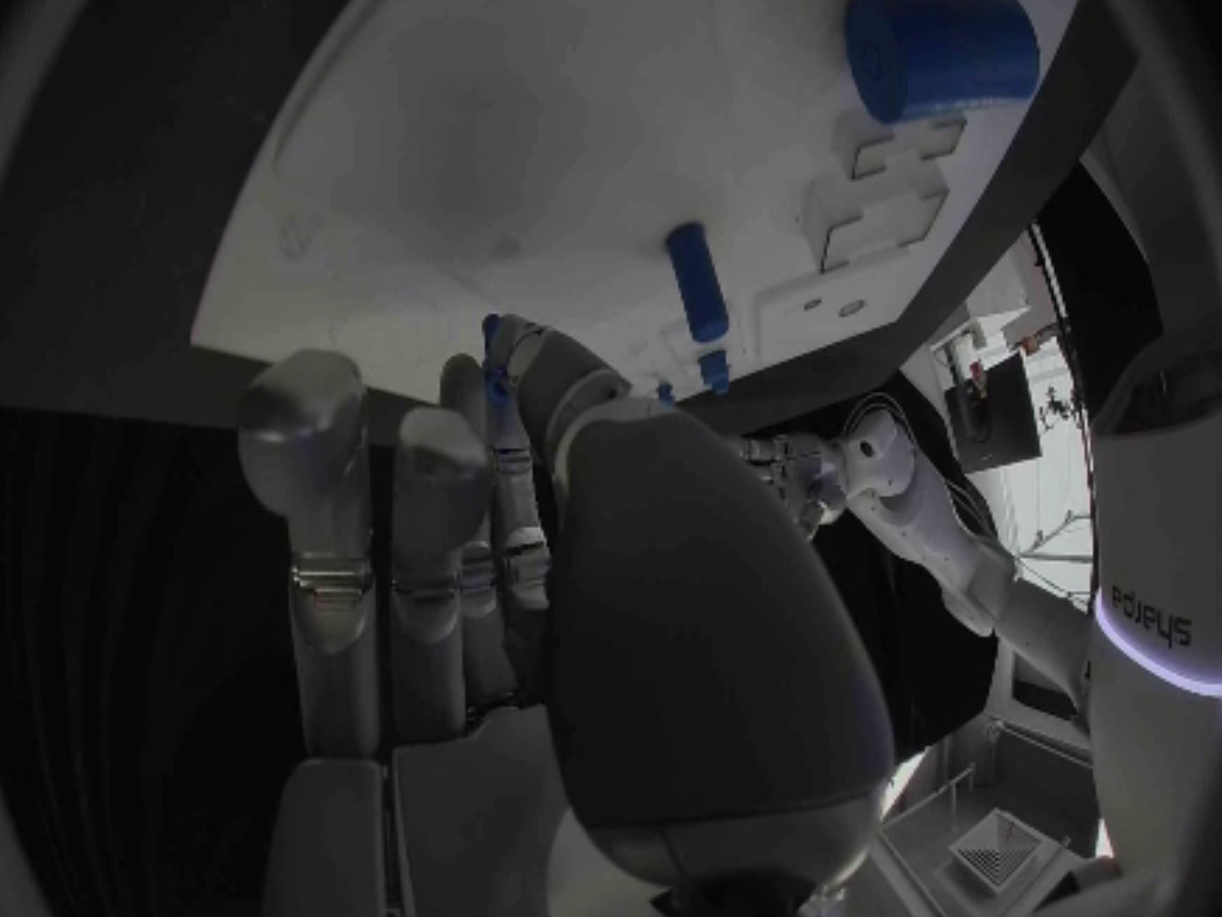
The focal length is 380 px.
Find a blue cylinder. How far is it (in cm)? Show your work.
Location: (690, 253)
Opposite edges: (682, 225), (713, 339)
Span in pixels = √((713 − 682)² + (339 − 225)²) = 118 px
True span ≈ 3.8 cm
Depth = focal length × true span / span in pixels = 380 × 3.8 / 118 = 12.2 cm
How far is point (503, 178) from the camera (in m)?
0.095
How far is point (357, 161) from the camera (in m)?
0.073
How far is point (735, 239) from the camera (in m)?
0.162
